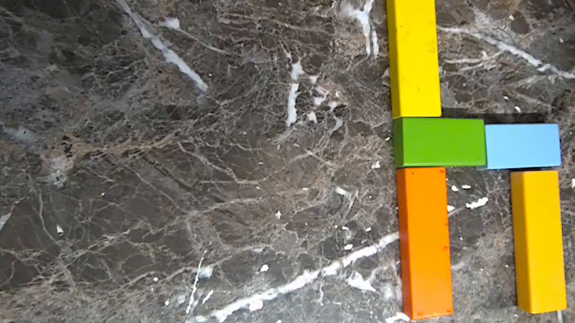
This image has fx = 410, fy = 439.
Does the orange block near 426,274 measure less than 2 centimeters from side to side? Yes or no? no
